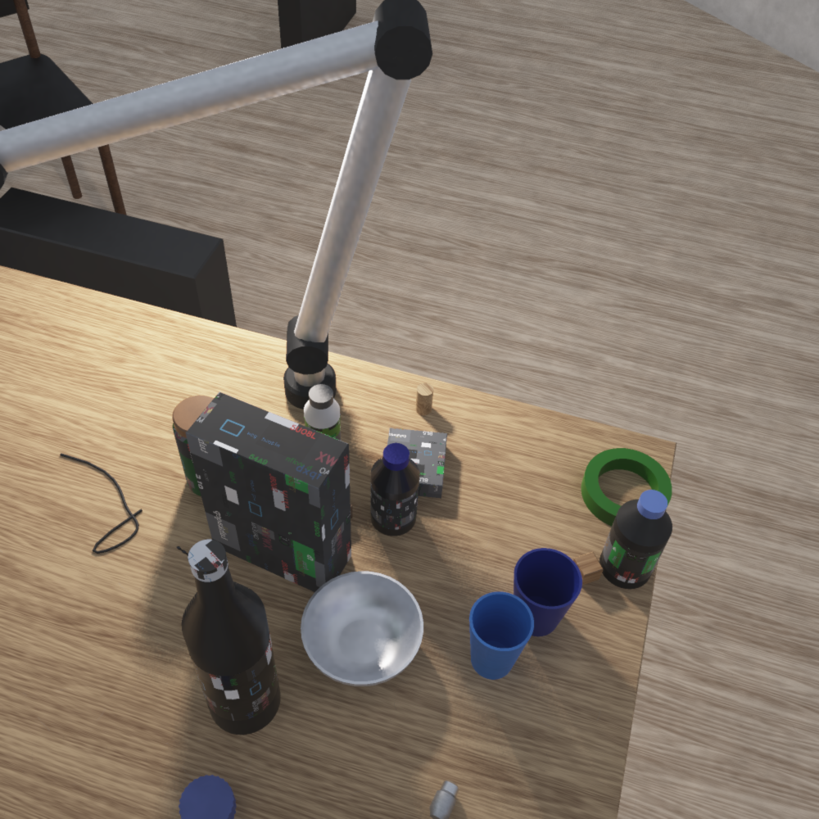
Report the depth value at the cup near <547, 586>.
1033 mm
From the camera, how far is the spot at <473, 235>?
2715 mm
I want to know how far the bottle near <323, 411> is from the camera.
1109 mm
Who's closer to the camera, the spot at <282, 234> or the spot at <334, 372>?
the spot at <334, 372>
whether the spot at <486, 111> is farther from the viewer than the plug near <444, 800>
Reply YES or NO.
YES
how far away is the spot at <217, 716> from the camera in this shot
914 mm
